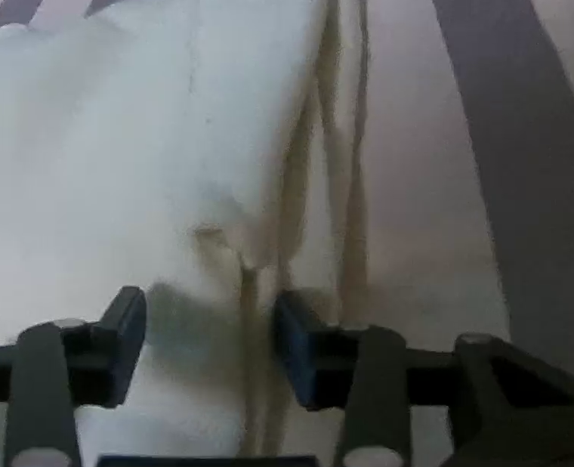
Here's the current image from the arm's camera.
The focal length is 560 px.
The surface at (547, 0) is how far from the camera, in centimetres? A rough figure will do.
From the viewpoint of this photo, the surface at (547, 0) is 22 centimetres away.
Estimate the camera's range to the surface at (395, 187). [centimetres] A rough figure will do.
The surface at (395, 187) appears at a camera distance of 19 centimetres.
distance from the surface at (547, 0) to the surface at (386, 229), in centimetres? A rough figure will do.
Going straight from the surface at (547, 0) to the surface at (386, 229) covers 14 centimetres.
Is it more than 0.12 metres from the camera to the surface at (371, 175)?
Yes
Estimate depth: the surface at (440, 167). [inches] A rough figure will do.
The surface at (440, 167) appears at a camera distance of 8 inches.
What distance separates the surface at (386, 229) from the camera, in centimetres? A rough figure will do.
The range from the camera to the surface at (386, 229) is 19 centimetres.
